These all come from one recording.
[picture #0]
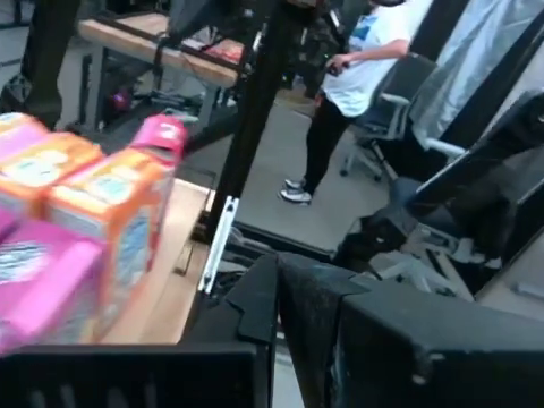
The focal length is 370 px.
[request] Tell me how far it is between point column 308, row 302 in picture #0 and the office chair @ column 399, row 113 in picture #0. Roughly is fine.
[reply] 3.1 m
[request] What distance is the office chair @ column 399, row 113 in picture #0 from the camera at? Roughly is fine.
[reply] 3.0 m
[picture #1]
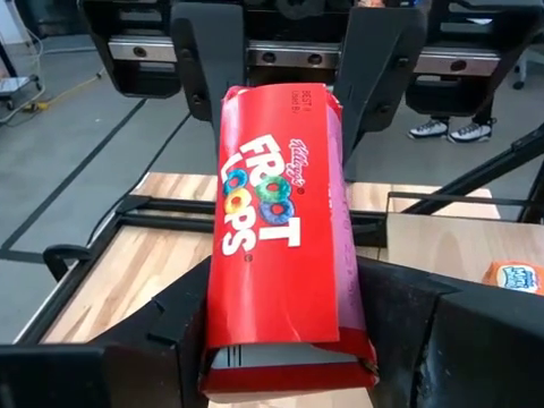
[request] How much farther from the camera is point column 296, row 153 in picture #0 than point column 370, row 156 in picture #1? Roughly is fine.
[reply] 0.8 m
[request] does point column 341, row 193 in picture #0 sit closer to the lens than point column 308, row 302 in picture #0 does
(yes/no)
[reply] no
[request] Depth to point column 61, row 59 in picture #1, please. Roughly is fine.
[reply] 4.8 m
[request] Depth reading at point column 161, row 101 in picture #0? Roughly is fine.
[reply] 2.7 m
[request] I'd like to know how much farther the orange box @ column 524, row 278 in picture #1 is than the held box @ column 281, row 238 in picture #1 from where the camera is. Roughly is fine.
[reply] 0.2 m
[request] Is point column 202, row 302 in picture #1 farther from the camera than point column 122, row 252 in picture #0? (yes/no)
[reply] no
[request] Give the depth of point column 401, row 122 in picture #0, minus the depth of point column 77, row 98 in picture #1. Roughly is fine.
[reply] -0.8 m
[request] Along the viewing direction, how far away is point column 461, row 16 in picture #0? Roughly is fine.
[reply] 3.0 m
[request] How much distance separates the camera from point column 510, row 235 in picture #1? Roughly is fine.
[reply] 0.5 m
